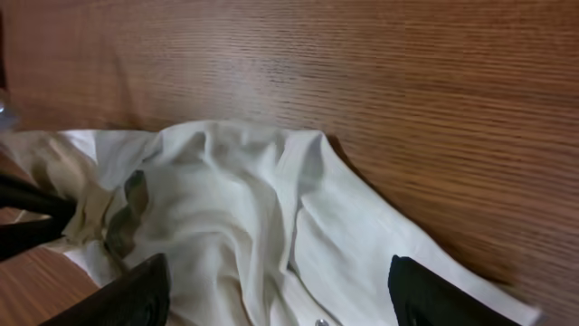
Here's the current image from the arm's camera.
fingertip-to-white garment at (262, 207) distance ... 9.1 cm
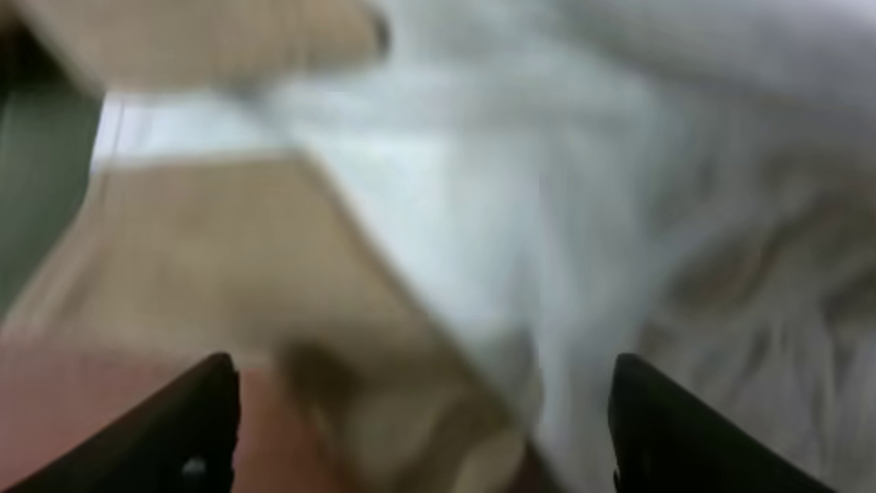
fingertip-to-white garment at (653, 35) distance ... 8.9 cm
